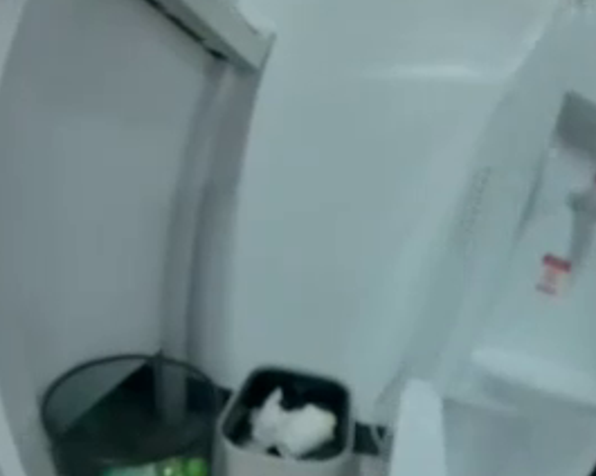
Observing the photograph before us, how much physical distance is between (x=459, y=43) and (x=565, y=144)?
389 mm

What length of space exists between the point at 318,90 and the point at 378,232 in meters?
0.280

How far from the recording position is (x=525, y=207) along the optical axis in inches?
10.60

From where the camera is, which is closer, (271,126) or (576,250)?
(576,250)

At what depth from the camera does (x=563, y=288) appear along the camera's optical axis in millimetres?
282

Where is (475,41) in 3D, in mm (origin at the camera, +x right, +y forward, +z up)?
(281, 556, 382)

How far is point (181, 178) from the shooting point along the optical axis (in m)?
0.672

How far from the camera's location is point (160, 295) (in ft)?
2.248

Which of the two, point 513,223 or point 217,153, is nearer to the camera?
point 513,223

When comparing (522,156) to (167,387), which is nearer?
(522,156)

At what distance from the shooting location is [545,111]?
25.9 centimetres

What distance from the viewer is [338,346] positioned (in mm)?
661

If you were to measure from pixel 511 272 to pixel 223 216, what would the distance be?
543 millimetres

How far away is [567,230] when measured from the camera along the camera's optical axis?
28.0 cm

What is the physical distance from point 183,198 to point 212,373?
35.8cm

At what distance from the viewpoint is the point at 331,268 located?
653 millimetres

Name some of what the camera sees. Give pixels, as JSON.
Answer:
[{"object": "door", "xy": [412, 436]}]

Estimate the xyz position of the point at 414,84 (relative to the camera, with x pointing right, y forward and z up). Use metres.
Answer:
(0.185, 0.593, 0.285)
